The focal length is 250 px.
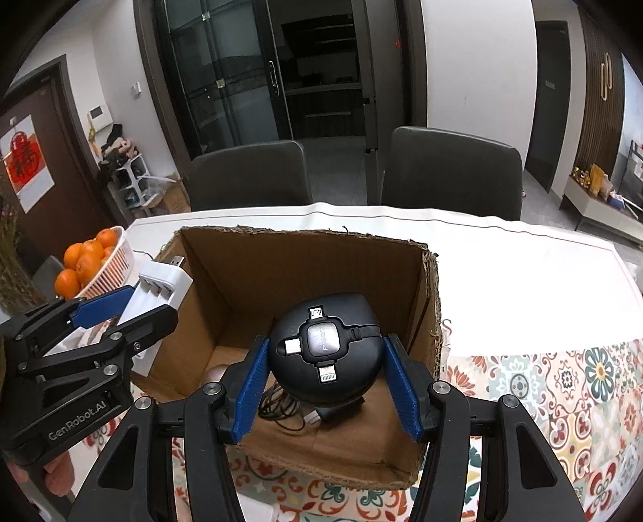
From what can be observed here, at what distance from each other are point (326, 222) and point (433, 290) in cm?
32.8

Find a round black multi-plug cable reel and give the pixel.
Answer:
(326, 353)

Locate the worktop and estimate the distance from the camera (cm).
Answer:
[523,273], 30.3 cm

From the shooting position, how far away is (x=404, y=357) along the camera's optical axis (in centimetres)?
9.3

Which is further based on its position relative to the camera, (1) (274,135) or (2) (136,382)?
(1) (274,135)

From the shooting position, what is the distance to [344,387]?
0.303 ft

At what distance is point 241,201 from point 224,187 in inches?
2.51

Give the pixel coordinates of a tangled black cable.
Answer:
(281, 410)

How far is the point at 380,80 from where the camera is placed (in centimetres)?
98.7

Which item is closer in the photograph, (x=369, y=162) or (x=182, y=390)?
(x=182, y=390)

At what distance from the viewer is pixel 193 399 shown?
6.6 centimetres

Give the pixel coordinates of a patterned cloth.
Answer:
[563,386]

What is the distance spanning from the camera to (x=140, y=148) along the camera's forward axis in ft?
4.065

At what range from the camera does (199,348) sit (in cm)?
25.3

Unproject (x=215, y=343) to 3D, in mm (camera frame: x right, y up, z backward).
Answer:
(-137, -83, -280)

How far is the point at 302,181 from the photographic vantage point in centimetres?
51.6

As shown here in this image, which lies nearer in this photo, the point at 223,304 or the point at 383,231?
the point at 223,304

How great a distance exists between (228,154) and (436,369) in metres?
0.633

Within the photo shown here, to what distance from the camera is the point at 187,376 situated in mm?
232

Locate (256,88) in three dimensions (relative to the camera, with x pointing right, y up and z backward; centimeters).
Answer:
(-37.7, 102.6, -102.4)

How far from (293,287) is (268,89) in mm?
1313
